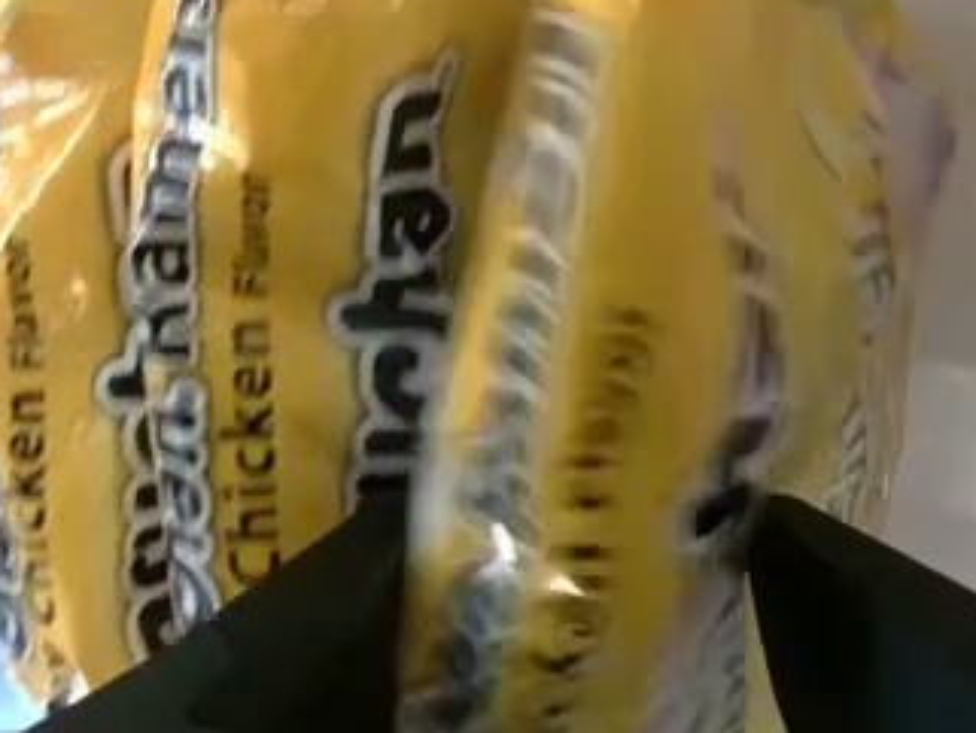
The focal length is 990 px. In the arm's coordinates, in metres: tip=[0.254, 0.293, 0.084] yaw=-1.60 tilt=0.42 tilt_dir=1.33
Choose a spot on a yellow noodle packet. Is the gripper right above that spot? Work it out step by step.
Yellow noodle packet: at (655, 366)
Where the gripper would land: (599, 545)
Gap right in the picture: about 0.010 m
Gap up in the picture: about 0.025 m
Picture right, in the arm's axes = (cos(yaw), sin(yaw)) = (cos(-1.60), sin(-1.60)) = (-0.029, -1.000)
Picture up, in the arm's axes = (-sin(yaw), cos(yaw)) = (1.000, -0.029)
Move = gap right * picture right + gap up * picture up = 0.010 * (-0.029, -1.000) + 0.025 * (1.000, -0.029) = (0.025, -0.011) m
Goal = tip + move = (0.254, 0.293) + (0.025, -0.011) = (0.279, 0.282) m
Distance to move = sqrt(0.025^2 + (-0.011)^2) = 0.027 m
Lined up (within 0.02 m)? 0.027 >= 0.02, so no
